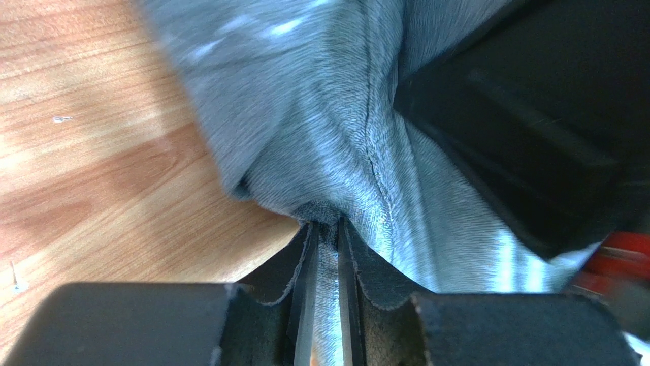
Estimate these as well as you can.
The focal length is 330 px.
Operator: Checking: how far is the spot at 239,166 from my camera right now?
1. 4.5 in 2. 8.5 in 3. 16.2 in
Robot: 1. 4.5 in
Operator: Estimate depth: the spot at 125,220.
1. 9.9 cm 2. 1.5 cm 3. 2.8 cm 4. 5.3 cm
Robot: 1. 9.9 cm
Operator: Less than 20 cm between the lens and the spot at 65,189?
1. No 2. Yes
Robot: 2. Yes
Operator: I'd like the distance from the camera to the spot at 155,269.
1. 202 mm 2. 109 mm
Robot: 2. 109 mm
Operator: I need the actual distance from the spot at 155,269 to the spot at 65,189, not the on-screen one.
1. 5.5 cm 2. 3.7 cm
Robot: 2. 3.7 cm
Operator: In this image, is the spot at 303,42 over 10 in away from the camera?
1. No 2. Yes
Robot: 1. No
